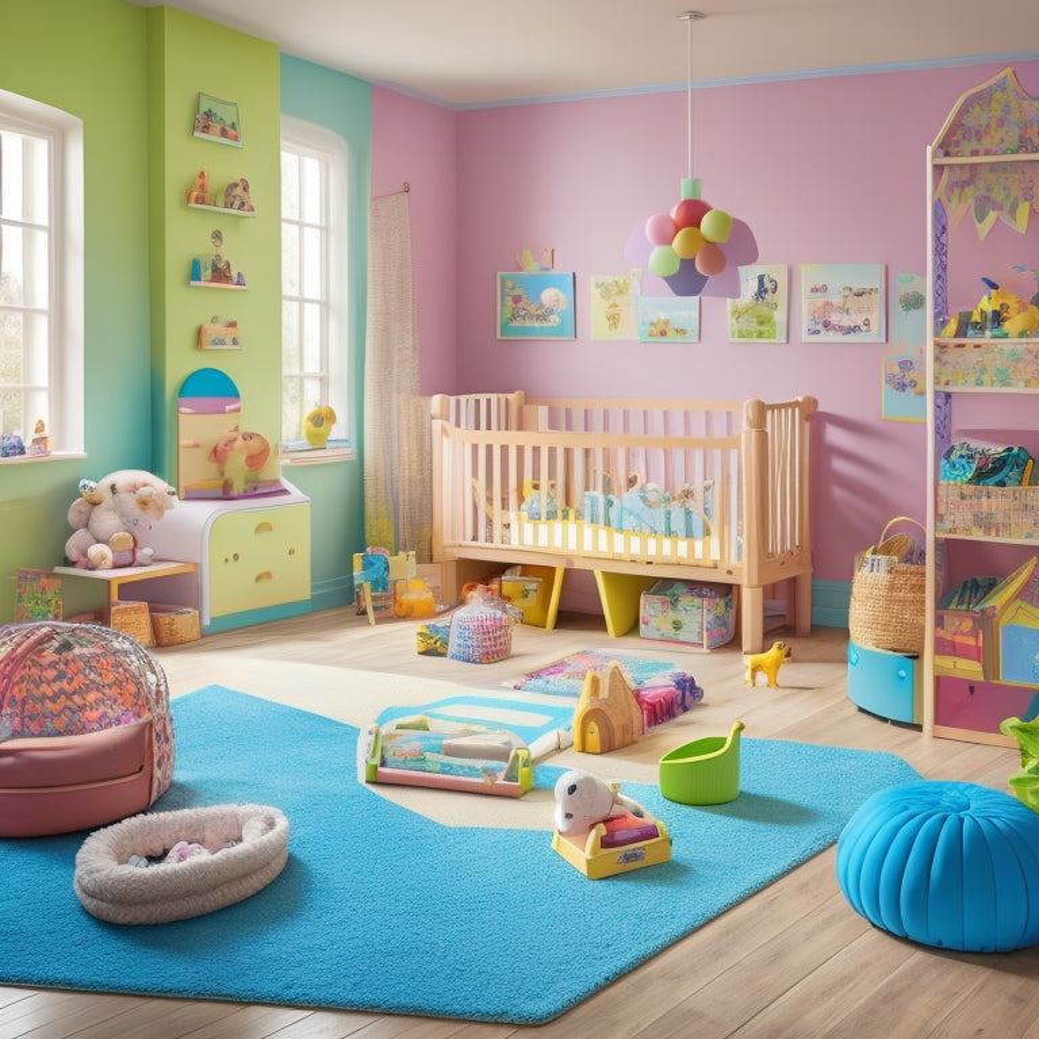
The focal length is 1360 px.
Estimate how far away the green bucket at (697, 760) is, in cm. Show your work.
Edge pixels: (658, 764), (740, 763)
Physical size: about 19.5 cm
Apparent size = sqrt((740 - 658)^2 + (764 - 763)^2) = 82 px
Distance from the camera = focal length * physical size / apparent size = 1360 * 19.5 / 82 = 323.4 cm
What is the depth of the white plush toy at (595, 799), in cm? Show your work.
Edge pixels: (554, 813), (648, 813)
Physical size: about 19.8 cm
Apparent size = 648 - 554 = 94 px
Distance from the camera = focal length * physical size / apparent size = 1360 * 19.8 / 94 = 286.5 cm
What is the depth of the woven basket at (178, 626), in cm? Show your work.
Edge pixels: (151, 625), (200, 625)
Physical size: about 18.0 cm
Apparent size = 200 - 151 = 49 px
Distance from the camera = focal length * physical size / apparent size = 1360 * 18.0 / 49 = 499.6 cm
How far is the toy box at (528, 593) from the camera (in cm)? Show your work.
Edge pixels: (499, 591), (562, 591)
Physical size: about 25.7 cm
Apparent size = 562 - 499 = 63 px
Distance from the camera = focal length * physical size / apparent size = 1360 * 25.7 / 63 = 554.8 cm
